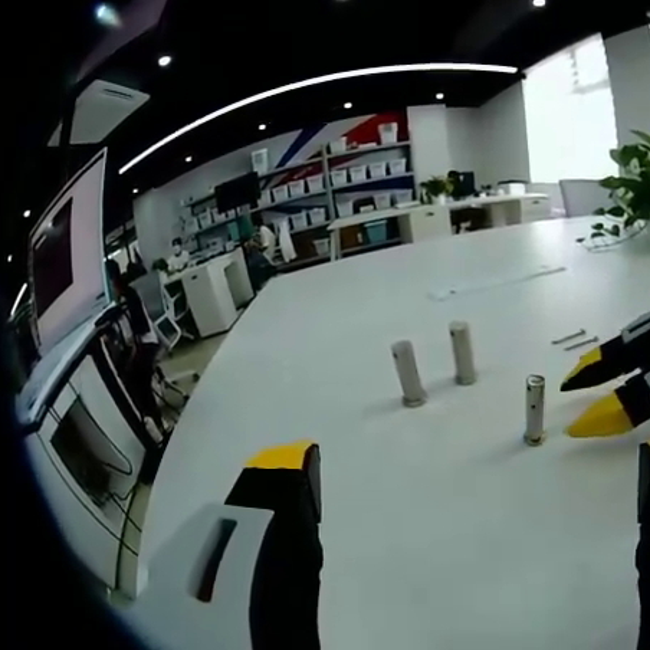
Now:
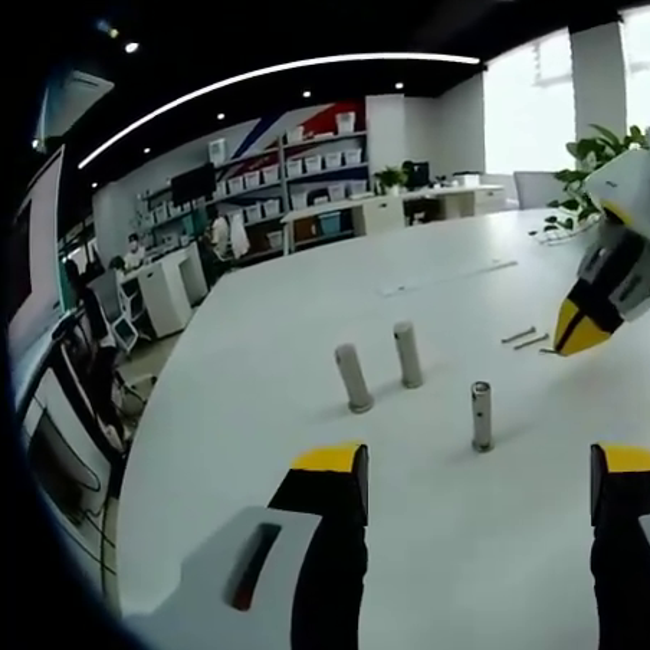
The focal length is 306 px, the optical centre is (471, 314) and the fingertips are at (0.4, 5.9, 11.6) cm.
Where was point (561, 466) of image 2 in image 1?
[613, 462]
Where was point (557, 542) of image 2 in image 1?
[604, 536]
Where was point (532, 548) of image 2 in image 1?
[579, 541]
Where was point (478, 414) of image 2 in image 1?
[531, 407]
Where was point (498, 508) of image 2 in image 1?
[547, 500]
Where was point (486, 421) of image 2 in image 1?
[539, 415]
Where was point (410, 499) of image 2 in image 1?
[460, 490]
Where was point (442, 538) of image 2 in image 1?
[489, 528]
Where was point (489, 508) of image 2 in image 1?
[539, 500]
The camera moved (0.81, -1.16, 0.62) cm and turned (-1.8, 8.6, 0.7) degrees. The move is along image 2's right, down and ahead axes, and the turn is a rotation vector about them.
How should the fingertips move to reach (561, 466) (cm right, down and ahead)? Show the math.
Same point in image 1: (613, 462)
Lens distortion: too large to triangulate
Estimated depth ≈ 20.5 cm
Right of the camera ≈ 6.8 cm
Down from the camera ≈ 11.5 cm
From the fingertips = (right, down, depth) - fingertips = (6.8, 11.5, 20.5) - (0.4, 5.9, 11.6) = (6.4, 5.6, 8.9) cm
Between the fingers? no
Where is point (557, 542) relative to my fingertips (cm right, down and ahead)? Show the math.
Same point in image 1: (604, 536)
Lens distortion: significant, but it mostly cancels in the depth
With the camera's turn undone = (604, 536) rotated by (1.8, -8.6, -0.7) degrees = (553, 510)
Shift in y = 510 - 542 = -32 px
Pixels from centre = 510 - 314 = 196 px
Depth = (focal length * move down - pixels from centre * move ahead) / shift = (306 * (-1.16) - 196 * 0.62) / (-32) = (-354.96 - 121.52) / (-32) = -476.48 / (-32) = 14.9 cm
Right of the camera ≈ 5.4 cm
Down from the camera ≈ 14.5 cm
From the fingertips = (right, down, depth) - fingertips = (5.4, 14.5, 14.9) - (0.4, 5.9, 11.6) = (5.0, 8.6, 3.3) cm
Between the fingers? no
